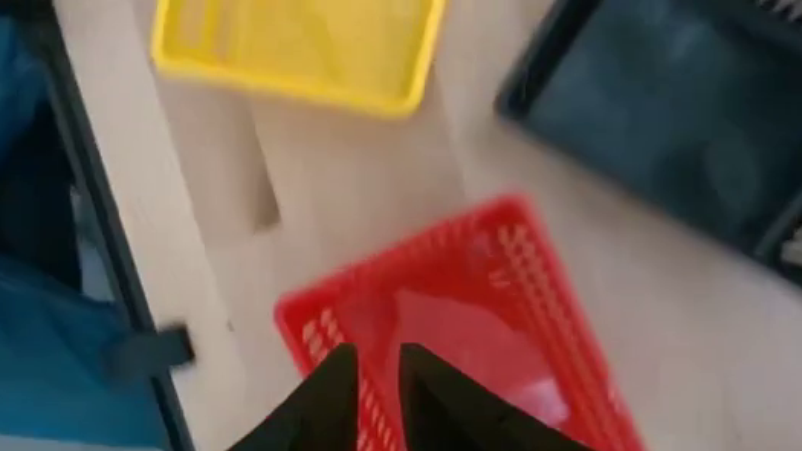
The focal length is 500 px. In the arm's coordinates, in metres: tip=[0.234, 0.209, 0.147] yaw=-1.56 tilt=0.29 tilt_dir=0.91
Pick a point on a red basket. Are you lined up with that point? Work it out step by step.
Red basket: at (465, 292)
Spot straight below the gripper: (415, 267)
Gap right in the picture ≈ 0.025 m
Gap up in the picture ≈ -0.012 m
Picture right, in the arm's axes = (cos(yaw), sin(yaw)) = (cos(-1.56), sin(-1.56)) = (0.011, -1.000)
Picture up, in the arm's axes = (-sin(yaw), cos(yaw)) = (1.000, 0.011)
Move = gap right × picture right + gap up × picture up = 0.025 × (0.011, -1.000) + (-0.012) × (1.000, 0.011) = (-0.012, -0.025) m
Goal = tip + move = (0.234, 0.209) + (-0.012, -0.025) = (0.222, 0.184) m
Length of the move = √((-0.012)² + (-0.025)²) = 0.028 m
Lined up (within 0.02 m)? 0.028 ≥ 0.02, so no
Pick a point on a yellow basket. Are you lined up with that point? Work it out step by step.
Yellow basket: at (338, 52)
Spot straight below the gripper: (415, 267)
Gap right in the picture ≈ -0.041 m
Gap up in the picture ≈ 0.104 m
Picture right, in the arm's axes = (cos(yaw), sin(yaw)) = (cos(-1.56), sin(-1.56)) = (0.011, -1.000)
Picture up, in the arm's axes = (-sin(yaw), cos(yaw)) = (1.000, 0.011)
Move = gap right × picture right + gap up × picture up = -0.041 × (0.011, -1.000) + 0.104 × (1.000, 0.011) = (0.104, 0.042) m
Goal = tip + move = (0.234, 0.209) + (0.104, 0.042) = (0.338, 0.251) m
Length of the move = √(0.104² + 0.042²) = 0.112 m
Lined up (within 0.02 m)? 0.112 ≥ 0.02, so no
